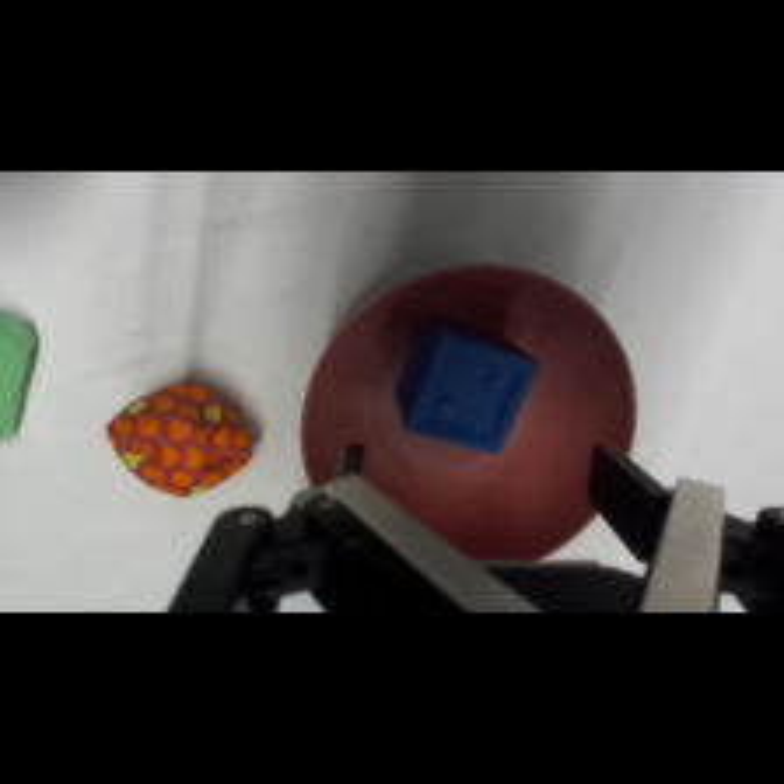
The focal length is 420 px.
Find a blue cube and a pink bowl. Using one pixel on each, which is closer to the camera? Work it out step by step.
Blue cube: at (463, 390), depth ≈ 22.0 cm
Pink bowl: at (579, 376), depth ≈ 24.2 cm
Comparison: 22.0 < 24.2
Closer: blue cube
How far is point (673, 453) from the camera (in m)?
0.299
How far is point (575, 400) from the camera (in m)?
0.251
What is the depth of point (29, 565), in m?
0.291
